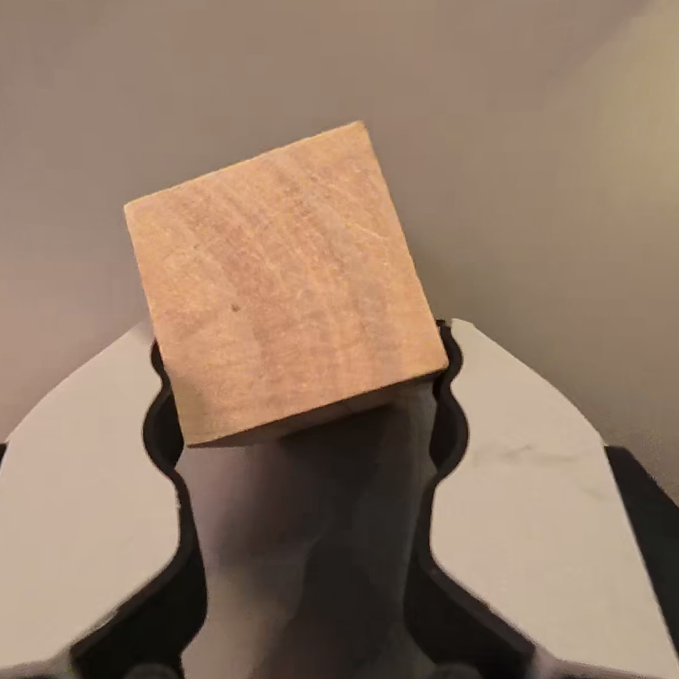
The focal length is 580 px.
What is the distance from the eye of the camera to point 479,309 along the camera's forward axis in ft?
0.540

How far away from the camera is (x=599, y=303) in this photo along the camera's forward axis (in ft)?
0.531

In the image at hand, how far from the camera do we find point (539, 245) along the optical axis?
16.7 centimetres

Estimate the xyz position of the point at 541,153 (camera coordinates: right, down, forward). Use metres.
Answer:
(0.057, -0.053, 0.173)

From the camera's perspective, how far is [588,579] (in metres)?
0.070

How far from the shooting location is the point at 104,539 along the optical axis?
0.071 meters

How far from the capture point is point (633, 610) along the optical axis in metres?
0.066

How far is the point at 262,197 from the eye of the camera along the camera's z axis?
0.110 meters

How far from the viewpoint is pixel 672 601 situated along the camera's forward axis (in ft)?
0.223

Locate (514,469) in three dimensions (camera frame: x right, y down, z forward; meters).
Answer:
(0.025, 0.019, 0.086)

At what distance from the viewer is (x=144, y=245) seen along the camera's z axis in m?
0.109
